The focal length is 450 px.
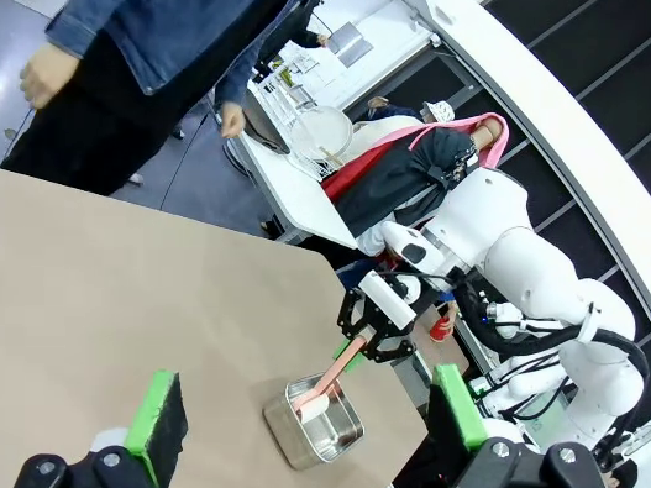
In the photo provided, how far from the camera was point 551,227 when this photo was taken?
3.982 metres

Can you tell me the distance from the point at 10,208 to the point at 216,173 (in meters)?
2.712

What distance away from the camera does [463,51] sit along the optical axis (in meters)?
4.342

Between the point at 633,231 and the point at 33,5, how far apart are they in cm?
503.9

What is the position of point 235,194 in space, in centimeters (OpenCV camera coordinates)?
(-63.5, -35.1, 311.9)

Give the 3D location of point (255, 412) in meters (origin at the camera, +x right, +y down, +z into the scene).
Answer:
(-0.097, 0.235, 0.593)

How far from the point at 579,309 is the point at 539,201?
13.090 ft

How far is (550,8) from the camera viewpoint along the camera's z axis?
3.871m

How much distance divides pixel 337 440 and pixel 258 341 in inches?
8.47

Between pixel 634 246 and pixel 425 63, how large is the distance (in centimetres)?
298.3

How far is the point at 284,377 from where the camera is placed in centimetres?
71.4

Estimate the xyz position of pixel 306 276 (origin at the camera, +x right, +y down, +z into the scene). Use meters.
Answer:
(-0.045, 0.078, 1.085)

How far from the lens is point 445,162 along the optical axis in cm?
196.4

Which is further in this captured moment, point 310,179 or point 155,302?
point 310,179

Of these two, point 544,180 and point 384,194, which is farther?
point 544,180

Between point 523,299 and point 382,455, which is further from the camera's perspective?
point 382,455

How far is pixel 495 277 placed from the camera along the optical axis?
57.2cm

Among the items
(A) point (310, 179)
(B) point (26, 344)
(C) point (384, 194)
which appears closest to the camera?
(B) point (26, 344)

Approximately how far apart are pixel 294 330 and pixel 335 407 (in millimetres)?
180

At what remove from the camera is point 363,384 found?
0.964 meters

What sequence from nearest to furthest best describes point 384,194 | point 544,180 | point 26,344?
point 26,344
point 384,194
point 544,180

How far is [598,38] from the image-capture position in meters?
3.617

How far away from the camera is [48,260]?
0.439 meters
